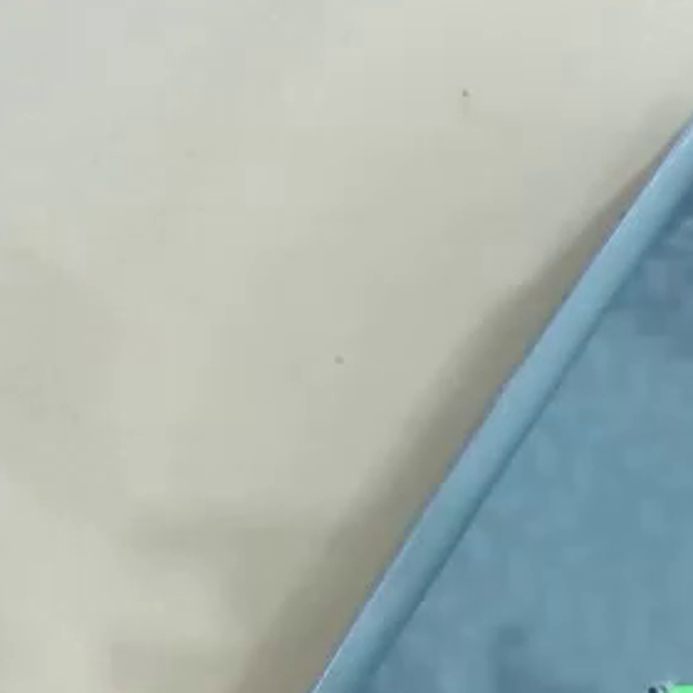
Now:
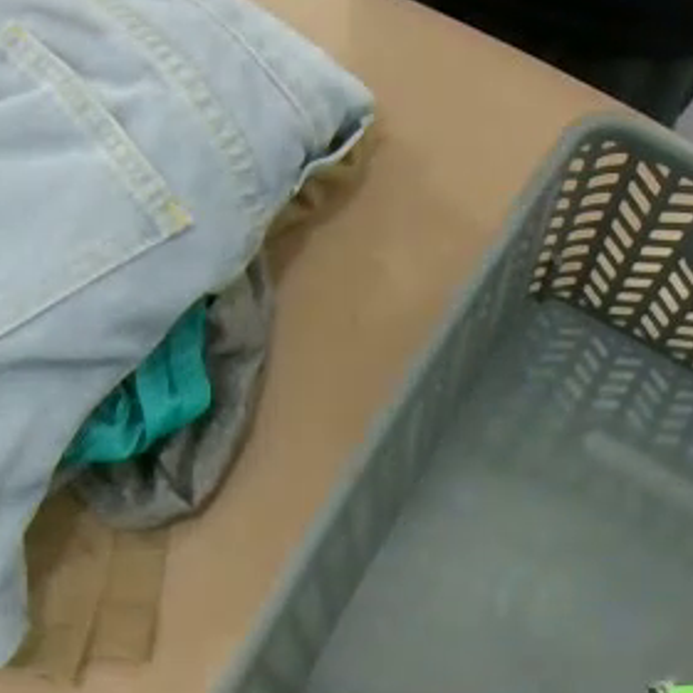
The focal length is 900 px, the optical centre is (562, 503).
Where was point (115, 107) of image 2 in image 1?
out of view
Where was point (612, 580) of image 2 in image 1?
out of view
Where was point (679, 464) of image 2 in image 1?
out of view
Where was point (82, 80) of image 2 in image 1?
out of view
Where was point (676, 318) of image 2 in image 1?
out of view
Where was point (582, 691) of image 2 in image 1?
out of view
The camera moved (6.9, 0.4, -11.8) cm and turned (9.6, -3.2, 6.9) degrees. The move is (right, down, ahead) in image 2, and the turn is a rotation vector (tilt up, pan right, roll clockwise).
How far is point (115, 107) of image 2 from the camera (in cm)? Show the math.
Same point in image 1: out of view, so can't triangulate
Estimated depth ≈ 28.3 cm
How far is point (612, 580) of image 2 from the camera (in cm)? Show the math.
Same point in image 1: out of view, so can't triangulate
Estimated depth ≈ 39.6 cm
